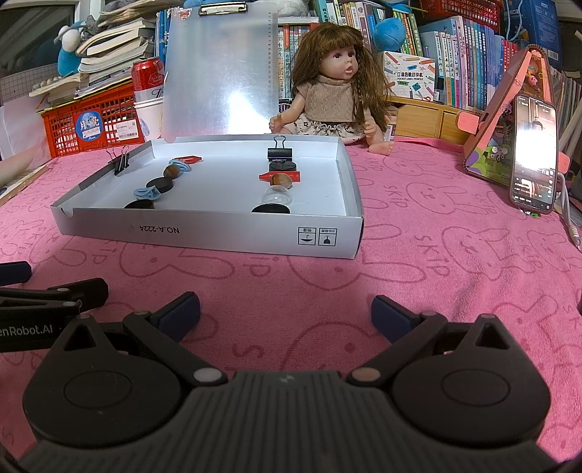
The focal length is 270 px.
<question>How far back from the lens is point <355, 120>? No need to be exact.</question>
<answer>433mm</answer>
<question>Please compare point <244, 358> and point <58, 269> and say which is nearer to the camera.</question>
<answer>Point <244, 358></answer>
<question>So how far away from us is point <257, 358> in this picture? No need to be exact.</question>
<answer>131mm</answer>
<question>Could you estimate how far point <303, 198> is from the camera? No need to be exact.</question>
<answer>274mm</answer>
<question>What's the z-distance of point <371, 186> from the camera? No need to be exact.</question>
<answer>312mm</answer>
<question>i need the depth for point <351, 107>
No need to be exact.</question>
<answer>425mm</answer>
